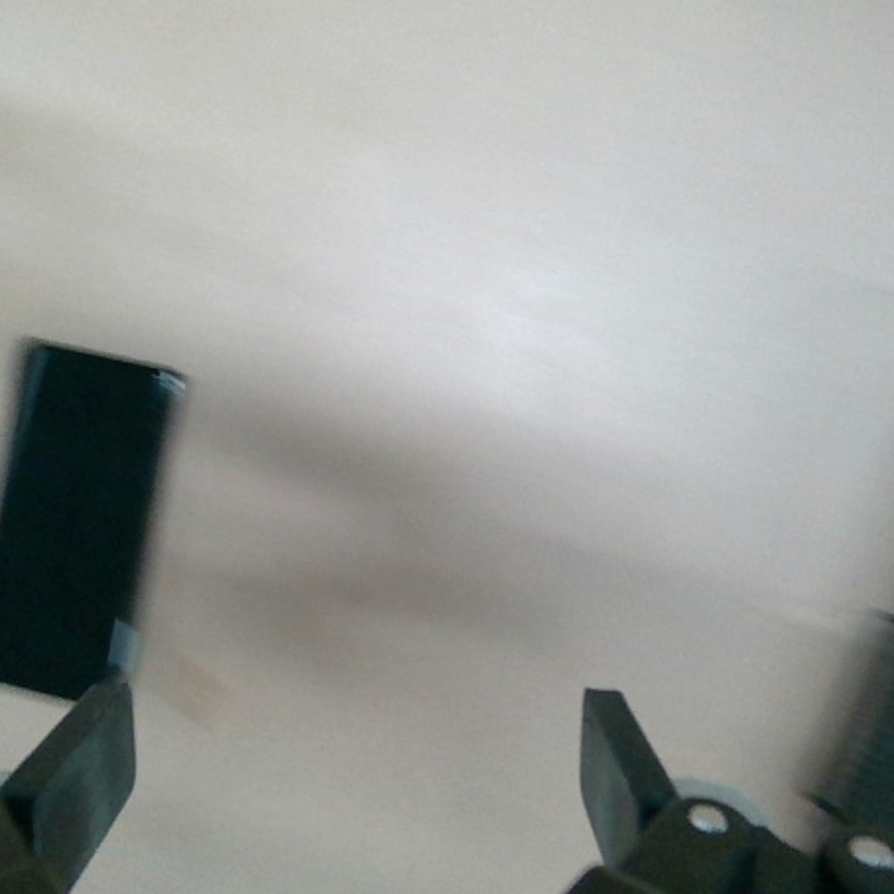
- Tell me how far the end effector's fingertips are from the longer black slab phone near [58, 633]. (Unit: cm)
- 23.5cm
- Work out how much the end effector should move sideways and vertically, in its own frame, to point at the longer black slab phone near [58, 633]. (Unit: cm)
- left: 14.9cm and down: 5.3cm
